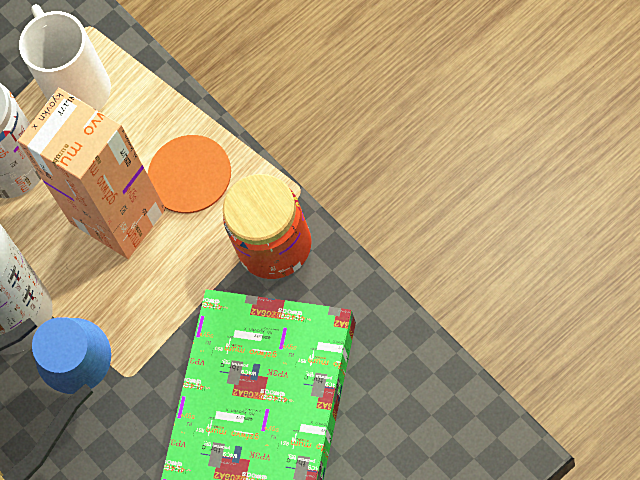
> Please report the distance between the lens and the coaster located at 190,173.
roughly 2.16m
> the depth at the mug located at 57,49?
roughly 2.20m
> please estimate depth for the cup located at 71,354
roughly 1.94m
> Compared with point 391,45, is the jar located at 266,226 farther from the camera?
no
